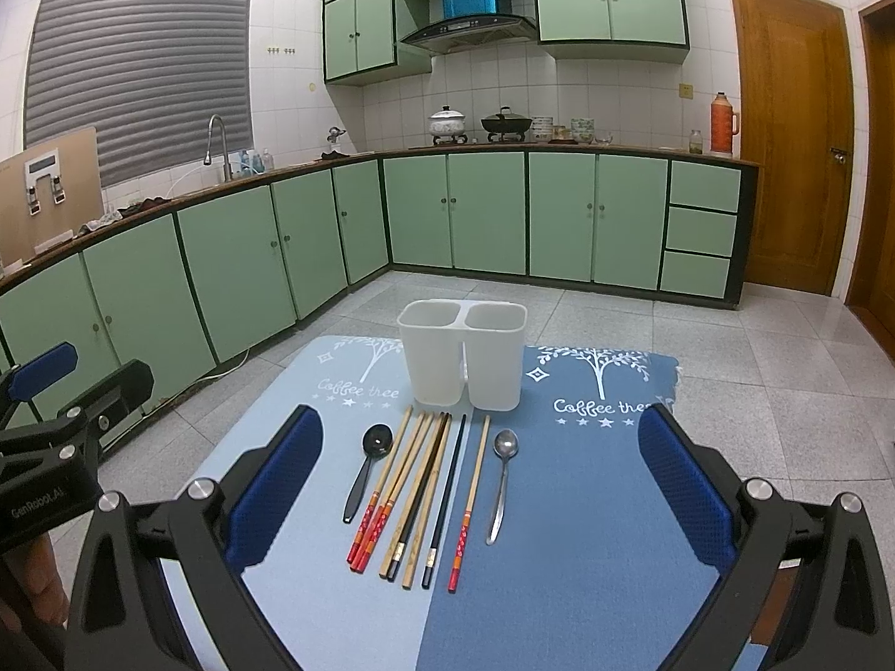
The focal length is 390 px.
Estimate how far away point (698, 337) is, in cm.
155.3
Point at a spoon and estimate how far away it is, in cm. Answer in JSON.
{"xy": [505, 445], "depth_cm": 41.4}
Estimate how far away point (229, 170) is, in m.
1.637
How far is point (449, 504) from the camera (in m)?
0.348
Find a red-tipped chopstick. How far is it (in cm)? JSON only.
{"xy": [456, 564], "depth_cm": 28.0}
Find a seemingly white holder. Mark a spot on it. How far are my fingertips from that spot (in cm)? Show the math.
Where the fingertips would meet: pixel (484, 409), depth ≈ 12.9 cm
Seemingly white holder: pixel (436, 329), depth ≈ 43.7 cm
Forward = object depth − fingertip depth = 43.7 − 12.9 = 30.8 cm
Right of the fingertips ≈ -5.2 cm
Down from the fingertips ≈ -0.6 cm
Straight-line distance = √(forward² + right² + down²) = √(30.8² + (-5.2)² + (-0.6)²) = 31.2 cm
